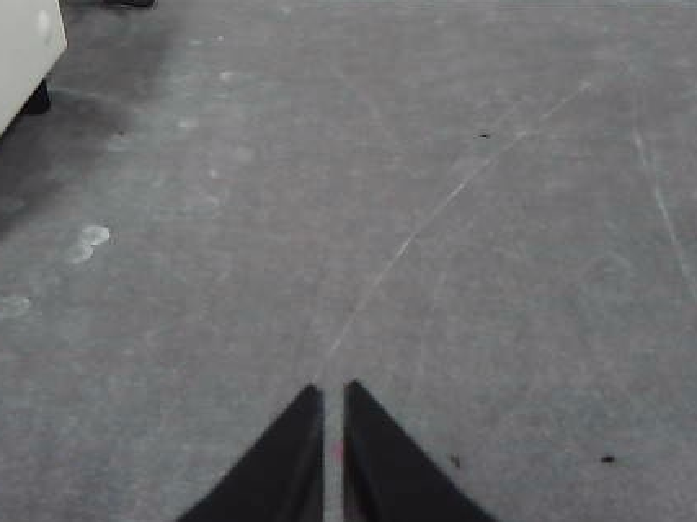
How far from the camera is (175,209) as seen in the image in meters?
0.379

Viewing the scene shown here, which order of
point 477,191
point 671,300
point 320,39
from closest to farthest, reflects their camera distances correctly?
point 671,300, point 477,191, point 320,39

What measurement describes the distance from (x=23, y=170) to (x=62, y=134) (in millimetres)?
45

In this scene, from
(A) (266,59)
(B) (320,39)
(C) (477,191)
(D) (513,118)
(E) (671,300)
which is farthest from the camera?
(B) (320,39)

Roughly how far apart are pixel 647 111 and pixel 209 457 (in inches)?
14.89

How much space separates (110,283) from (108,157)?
119mm

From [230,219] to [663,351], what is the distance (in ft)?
0.684

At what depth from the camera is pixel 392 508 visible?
0.272 feet

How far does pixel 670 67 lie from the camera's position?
0.554 metres

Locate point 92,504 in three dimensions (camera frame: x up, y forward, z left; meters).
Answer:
(-0.078, 0.240, 0.083)

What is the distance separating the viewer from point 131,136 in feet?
1.456

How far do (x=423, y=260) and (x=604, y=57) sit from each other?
311 mm

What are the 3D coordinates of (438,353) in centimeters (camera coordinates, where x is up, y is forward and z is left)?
(-3.7, 30.1, -3.6)

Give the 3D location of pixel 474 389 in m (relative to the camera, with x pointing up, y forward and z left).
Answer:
(-0.049, 0.287, -0.048)

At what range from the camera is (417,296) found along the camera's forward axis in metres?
0.329

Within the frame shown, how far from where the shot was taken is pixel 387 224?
1.229ft

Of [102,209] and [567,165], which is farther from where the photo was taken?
[567,165]

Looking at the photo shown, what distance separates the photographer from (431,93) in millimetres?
507

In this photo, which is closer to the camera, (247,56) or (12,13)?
(12,13)

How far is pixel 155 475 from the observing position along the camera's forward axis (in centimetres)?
24.9

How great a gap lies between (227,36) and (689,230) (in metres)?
0.379

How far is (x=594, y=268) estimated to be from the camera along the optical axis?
0.350m

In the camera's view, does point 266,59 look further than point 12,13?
Yes
